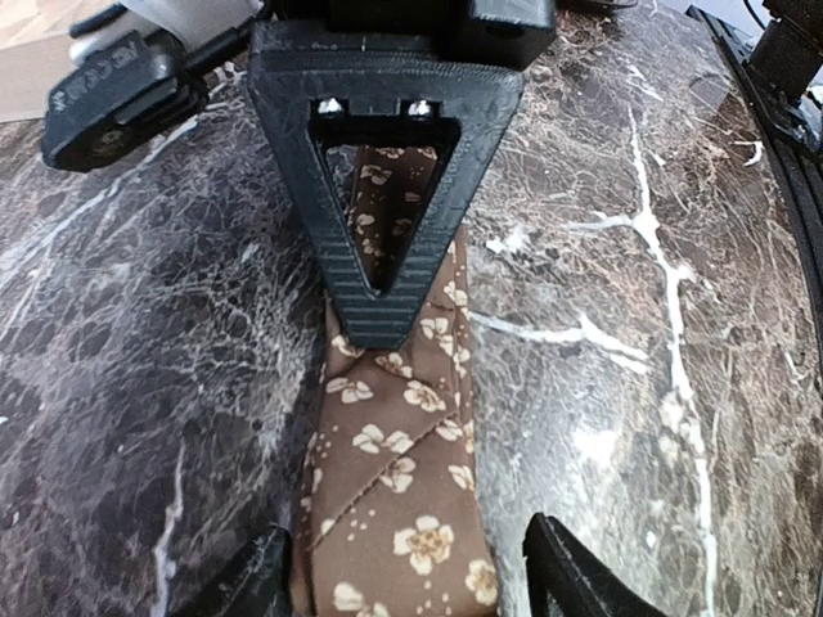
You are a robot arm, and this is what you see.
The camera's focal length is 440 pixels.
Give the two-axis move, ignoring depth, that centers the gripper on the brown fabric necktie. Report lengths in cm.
left by 0.4 cm, then up by 1.4 cm
